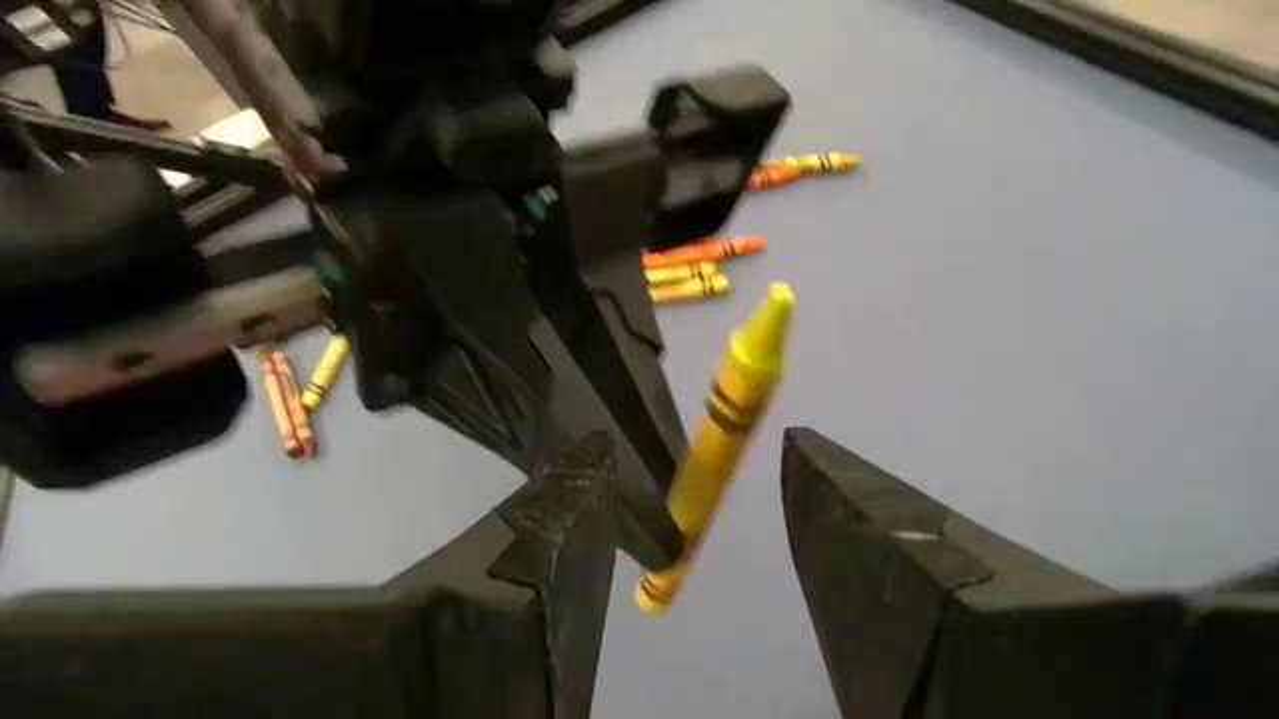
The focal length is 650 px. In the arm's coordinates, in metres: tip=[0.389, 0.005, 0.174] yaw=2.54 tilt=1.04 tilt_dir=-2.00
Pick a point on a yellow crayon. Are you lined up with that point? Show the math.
Yellow crayon: at (748, 402)
Where the gripper would land if lowered vertically: (703, 481)
Gap right in the picture ~ 0.011 m
Gap up in the picture ~ 0.005 m
Picture right, in the arm's axes = (cos(yaw), sin(yaw)) = (cos(2.54), sin(2.54)) = (-0.824, 0.566)
Picture up, in the arm's axes = (-sin(yaw), cos(yaw)) = (-0.566, -0.824)
Move = gap right * picture right + gap up * picture up = 0.011 * (-0.824, 0.566) + 0.005 * (-0.566, -0.824) = (-0.012, 0.002) m
Goal = tip + move = (0.389, 0.005) + (-0.012, 0.002) = (0.377, 0.007) m
Distance to move = sqrt((-0.012)**2 + 0.002**2) = 0.012 m
Lined up (within 0.02 m)? 0.012 < 0.02, so yes
